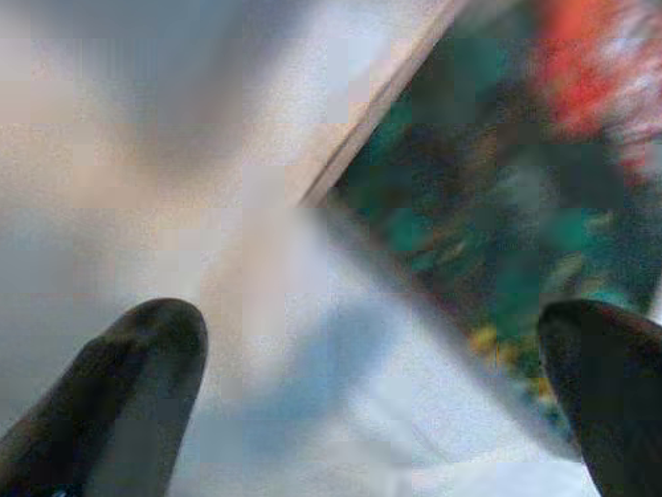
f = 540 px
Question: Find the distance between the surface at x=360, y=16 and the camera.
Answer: Depth: 14.2 centimeters.

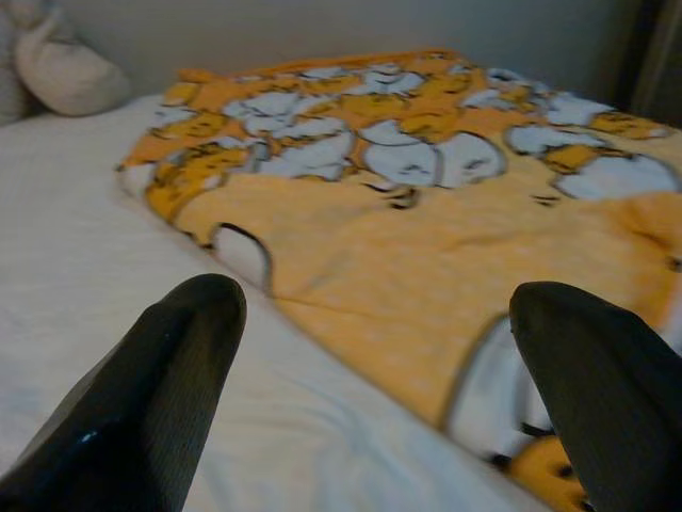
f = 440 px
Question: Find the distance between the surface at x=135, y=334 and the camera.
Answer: Depth: 7.0 centimeters.

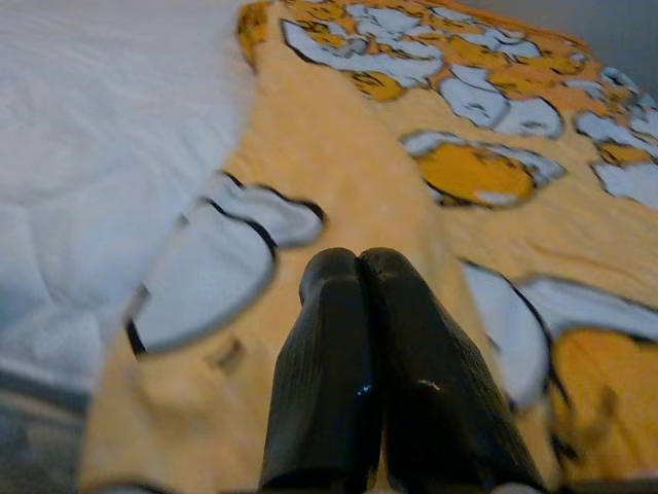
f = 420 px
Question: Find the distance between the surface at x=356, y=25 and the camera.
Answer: Depth: 81.1 centimeters.

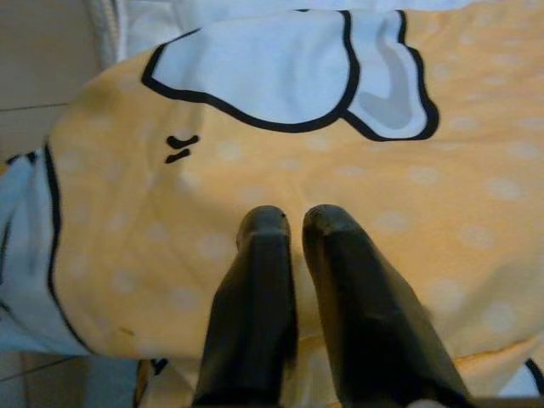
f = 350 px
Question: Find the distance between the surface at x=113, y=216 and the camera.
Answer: Depth: 16.3 centimeters.

